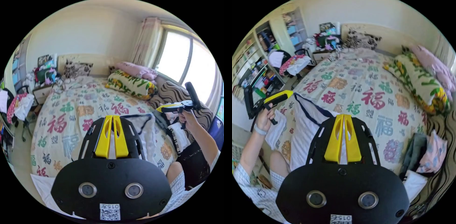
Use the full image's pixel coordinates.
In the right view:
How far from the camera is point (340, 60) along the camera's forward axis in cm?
91.6

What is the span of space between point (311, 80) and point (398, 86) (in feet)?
3.230

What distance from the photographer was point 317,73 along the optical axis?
0.794 metres

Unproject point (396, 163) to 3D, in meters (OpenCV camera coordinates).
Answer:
(0.353, 0.335, 0.321)

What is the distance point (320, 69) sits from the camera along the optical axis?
84.1 centimetres

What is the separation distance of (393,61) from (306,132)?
145.6 cm

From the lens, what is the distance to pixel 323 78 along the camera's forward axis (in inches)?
28.57

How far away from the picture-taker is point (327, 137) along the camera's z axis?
0.249ft

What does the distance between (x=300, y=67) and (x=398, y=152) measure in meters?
1.577

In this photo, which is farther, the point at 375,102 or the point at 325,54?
the point at 325,54

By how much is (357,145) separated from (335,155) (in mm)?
26

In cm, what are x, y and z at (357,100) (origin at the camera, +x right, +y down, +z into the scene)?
(10.6, -8.9, 54.8)

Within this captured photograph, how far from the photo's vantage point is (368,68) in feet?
2.495

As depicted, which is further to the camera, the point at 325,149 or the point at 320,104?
the point at 320,104

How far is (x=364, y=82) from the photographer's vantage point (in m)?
0.640

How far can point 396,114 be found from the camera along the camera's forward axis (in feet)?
1.560
